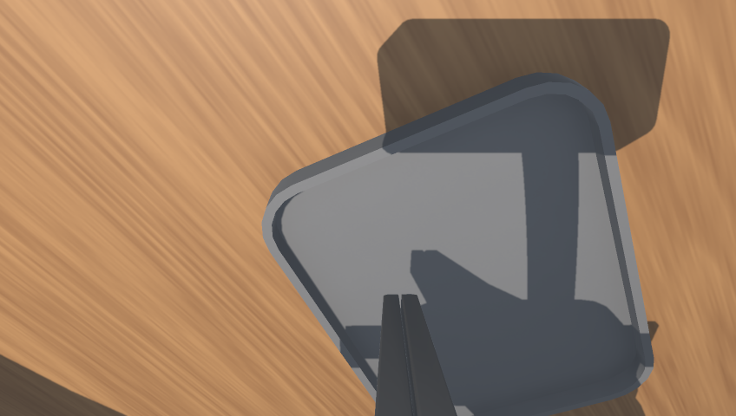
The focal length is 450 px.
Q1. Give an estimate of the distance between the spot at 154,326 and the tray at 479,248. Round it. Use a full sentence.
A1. Measured point to point, the spot at 154,326 and the tray at 479,248 are 5 inches apart.

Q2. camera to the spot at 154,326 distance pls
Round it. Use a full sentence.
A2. Judging by eye, the spot at 154,326 is 7 inches from the camera.

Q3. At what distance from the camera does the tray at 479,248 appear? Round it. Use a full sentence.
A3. The camera sees the tray at 479,248 at a depth of 6 inches.

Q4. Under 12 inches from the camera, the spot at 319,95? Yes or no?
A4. yes

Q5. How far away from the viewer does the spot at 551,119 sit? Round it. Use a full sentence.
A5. The camera sees the spot at 551,119 at a depth of 5 inches.

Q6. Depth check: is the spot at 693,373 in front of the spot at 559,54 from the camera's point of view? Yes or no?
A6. no

